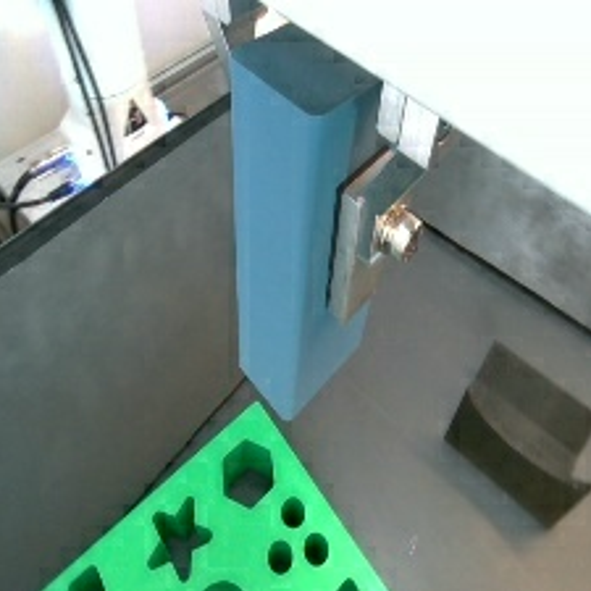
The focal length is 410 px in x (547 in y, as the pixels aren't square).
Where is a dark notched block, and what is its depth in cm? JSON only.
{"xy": [513, 424], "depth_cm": 46.1}
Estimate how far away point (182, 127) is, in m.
0.464
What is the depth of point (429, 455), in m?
0.453
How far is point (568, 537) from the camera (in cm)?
40.9
